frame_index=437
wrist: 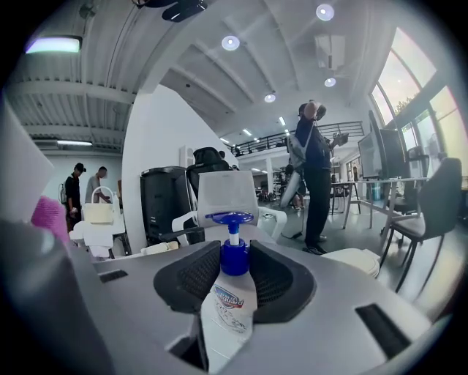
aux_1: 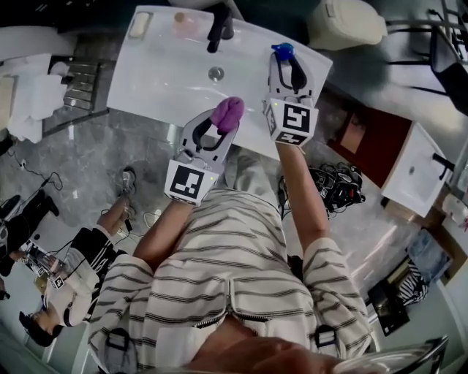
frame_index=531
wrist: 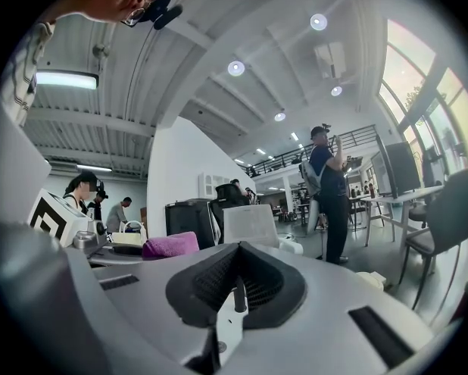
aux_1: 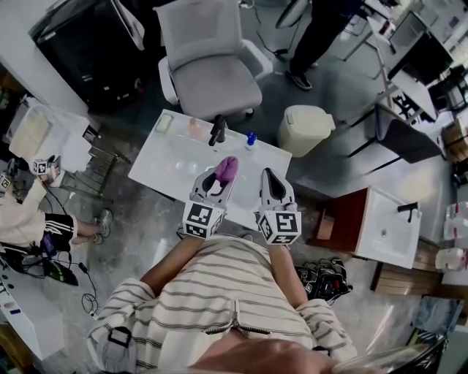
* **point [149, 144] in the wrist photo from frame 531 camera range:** 2.10 m.
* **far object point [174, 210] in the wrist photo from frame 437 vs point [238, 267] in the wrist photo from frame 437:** Point [174, 210] in the wrist photo from frame 437.
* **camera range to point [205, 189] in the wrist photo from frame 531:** 2.80 m.
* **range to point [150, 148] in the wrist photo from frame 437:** 1.86 m.
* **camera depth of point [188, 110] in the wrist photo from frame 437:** 2.66 m.
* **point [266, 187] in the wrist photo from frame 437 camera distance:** 5.64 m.
